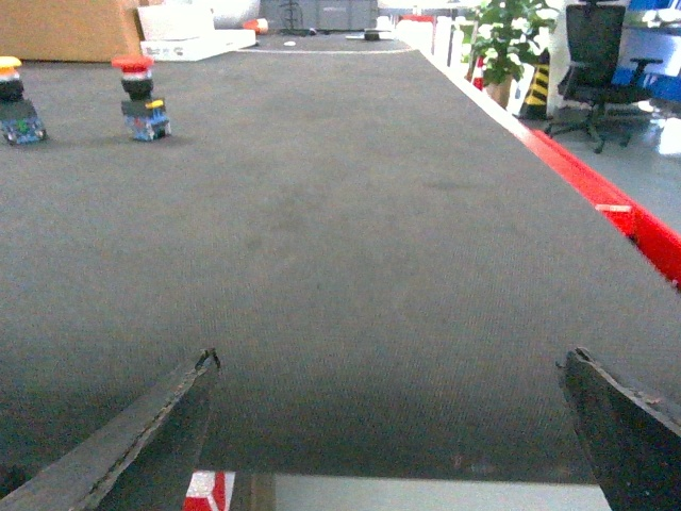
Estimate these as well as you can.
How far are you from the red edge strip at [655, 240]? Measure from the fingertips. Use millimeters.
The fingertips are 292 millimeters from the red edge strip at [655, 240].
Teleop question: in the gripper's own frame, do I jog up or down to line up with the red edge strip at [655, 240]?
For pointing at the red edge strip at [655, 240], the required vertical shift in gripper coordinates is down.
